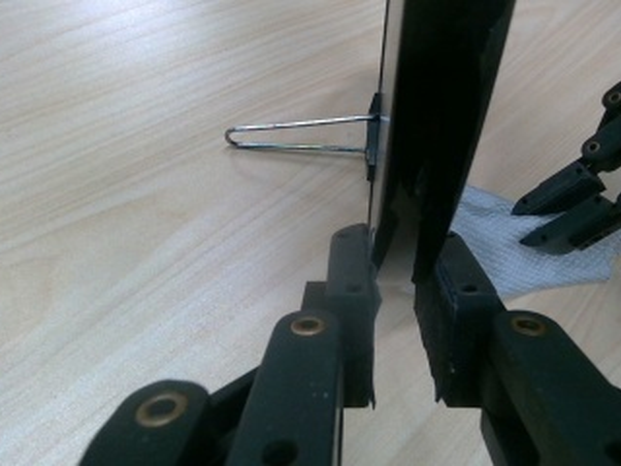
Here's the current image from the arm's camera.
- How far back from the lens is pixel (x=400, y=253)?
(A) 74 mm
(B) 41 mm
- (A) 74 mm
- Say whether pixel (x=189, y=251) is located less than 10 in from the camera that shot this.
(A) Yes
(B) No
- (A) Yes
